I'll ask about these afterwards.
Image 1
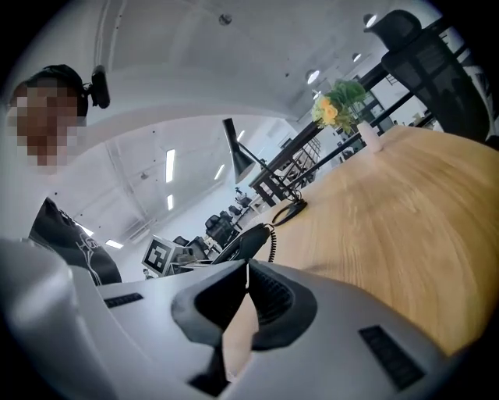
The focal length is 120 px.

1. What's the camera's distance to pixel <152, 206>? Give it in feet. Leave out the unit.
13.1
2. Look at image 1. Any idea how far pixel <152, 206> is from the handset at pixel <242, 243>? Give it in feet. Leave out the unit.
17.7
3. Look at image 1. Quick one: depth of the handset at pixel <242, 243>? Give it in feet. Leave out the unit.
0.7
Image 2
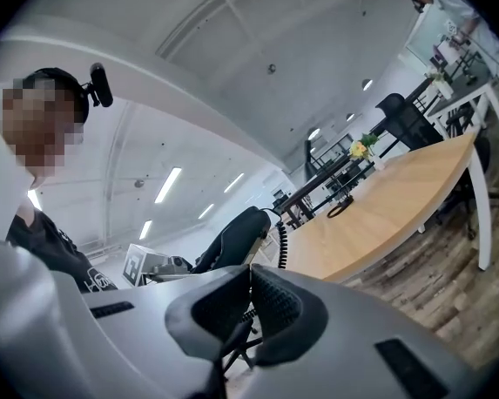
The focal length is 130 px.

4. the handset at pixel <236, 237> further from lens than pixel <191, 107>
no
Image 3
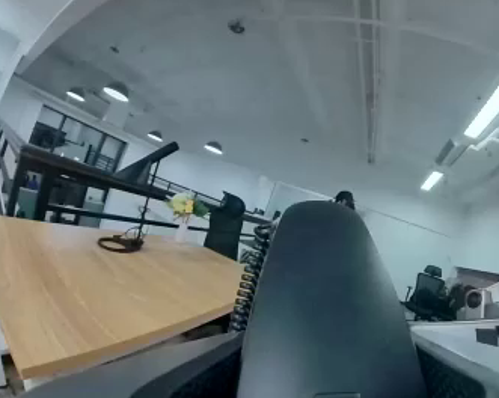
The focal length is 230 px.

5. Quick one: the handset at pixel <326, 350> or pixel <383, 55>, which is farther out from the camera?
pixel <383, 55>
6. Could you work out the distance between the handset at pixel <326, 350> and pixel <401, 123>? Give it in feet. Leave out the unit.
13.7
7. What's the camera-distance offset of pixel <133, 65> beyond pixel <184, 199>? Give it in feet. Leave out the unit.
9.9
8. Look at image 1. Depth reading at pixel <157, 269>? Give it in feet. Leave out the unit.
0.6
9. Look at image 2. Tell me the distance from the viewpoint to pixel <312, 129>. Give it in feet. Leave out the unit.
12.2
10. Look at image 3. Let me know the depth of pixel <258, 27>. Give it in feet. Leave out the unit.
8.9
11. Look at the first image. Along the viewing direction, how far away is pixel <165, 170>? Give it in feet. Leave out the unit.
8.2
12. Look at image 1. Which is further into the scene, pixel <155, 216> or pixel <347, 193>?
pixel <155, 216>
